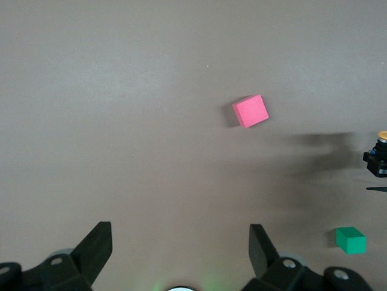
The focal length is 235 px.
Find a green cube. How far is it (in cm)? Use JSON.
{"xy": [350, 240], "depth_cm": 61.8}
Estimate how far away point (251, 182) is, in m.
0.64
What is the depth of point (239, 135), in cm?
61.4
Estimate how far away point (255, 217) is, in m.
0.66
